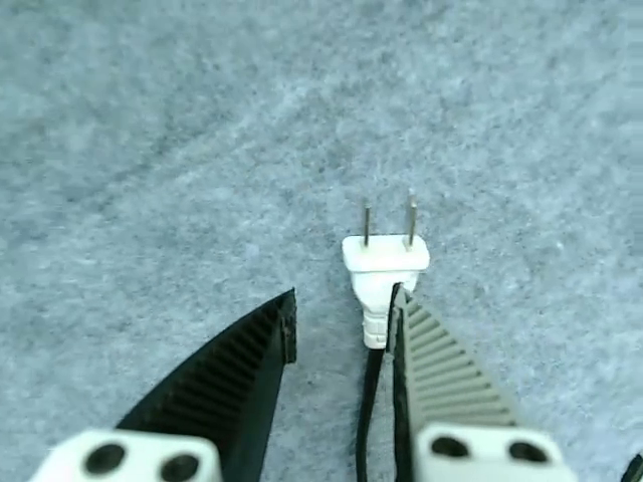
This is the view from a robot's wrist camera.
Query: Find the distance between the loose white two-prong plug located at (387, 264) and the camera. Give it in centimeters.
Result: Close to 12.6 cm.
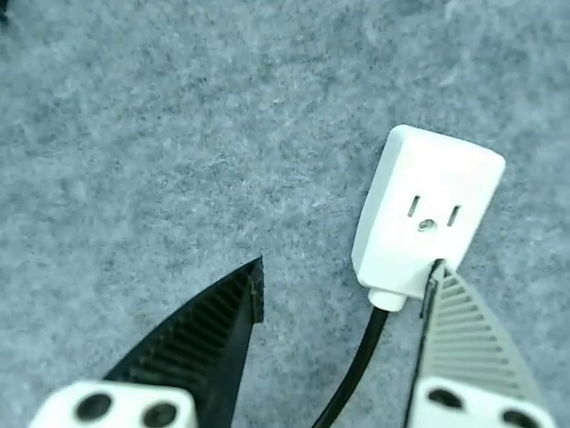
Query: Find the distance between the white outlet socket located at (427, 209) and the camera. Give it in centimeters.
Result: Close to 11.8 cm.
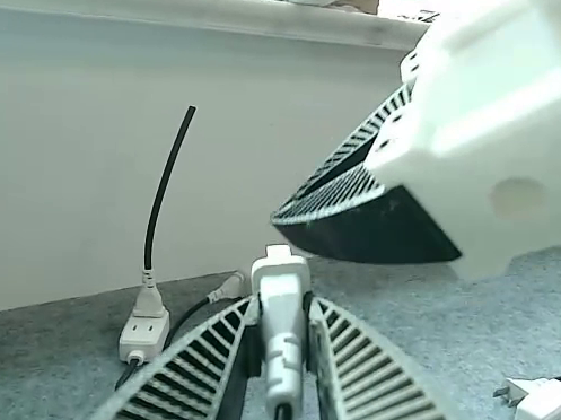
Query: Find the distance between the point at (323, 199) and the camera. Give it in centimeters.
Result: Close to 14.4 cm.
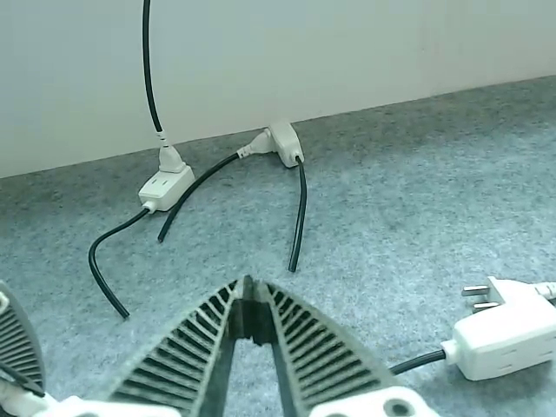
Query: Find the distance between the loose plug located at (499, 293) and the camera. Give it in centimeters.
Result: Close to 21.8 cm.
